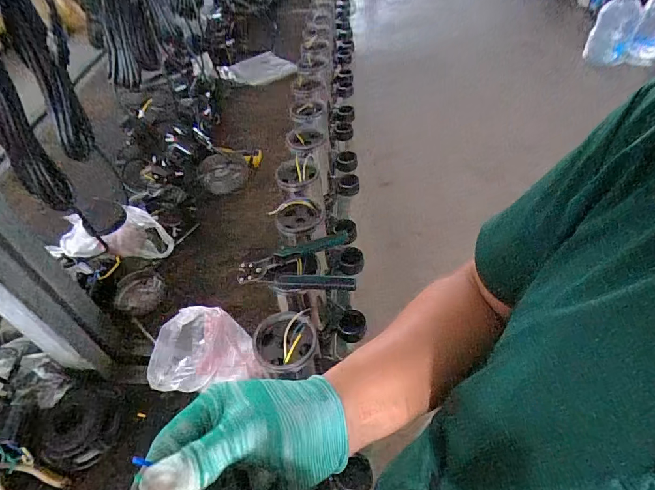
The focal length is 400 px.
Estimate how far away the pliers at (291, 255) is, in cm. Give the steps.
Edges: (237, 280), (348, 233)
Physical span across the line of sight ≈ 18.6 cm
Span in the image = √((348 - 237)² + (280 - 233)²) = 121 px
Depth = focal length × physical span / span in the image = 400 × 18.6 / 121 = 61.5 cm
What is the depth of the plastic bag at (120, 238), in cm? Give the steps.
Edges: (45, 247), (173, 249)
Physical span across the line of sight ≈ 26.7 cm
Span in the image = √((173 - 45)² + (249 - 247)²) = 128 px
Depth = focal length × physical span / span in the image = 400 × 26.7 / 128 = 83.4 cm
